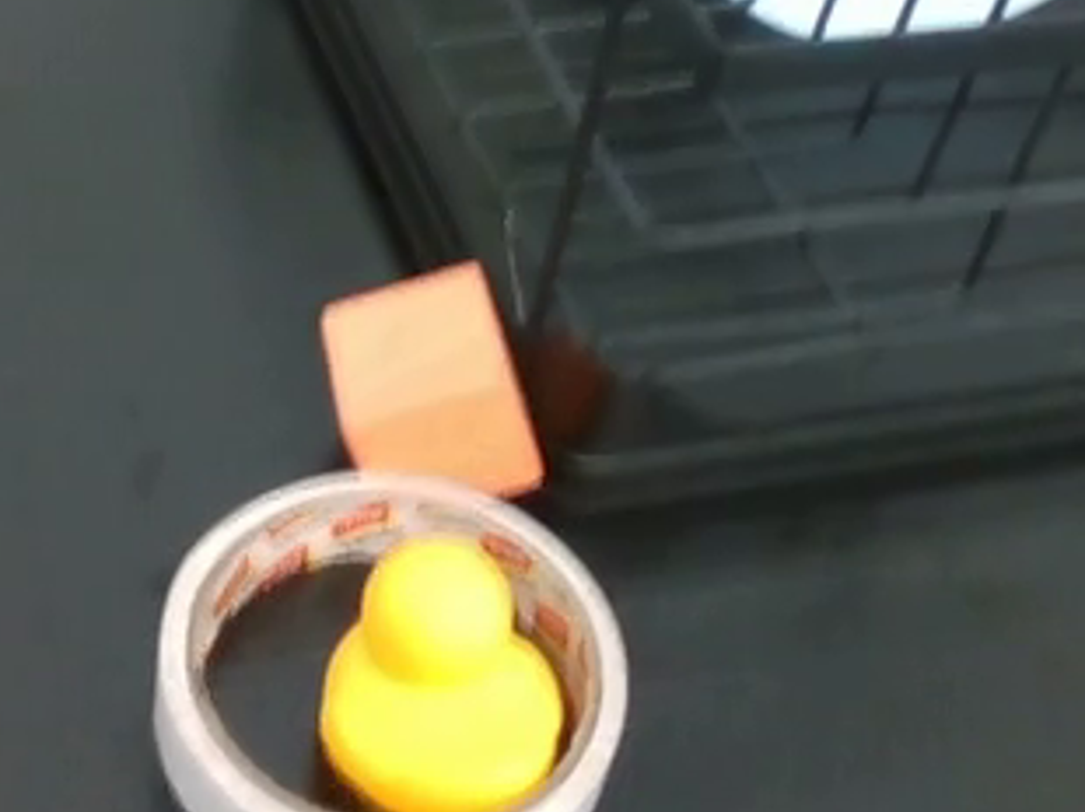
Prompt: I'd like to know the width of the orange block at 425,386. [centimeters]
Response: About 4.1 centimeters, judging by the image.

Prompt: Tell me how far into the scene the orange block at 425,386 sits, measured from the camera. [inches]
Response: About 18.6 inches.

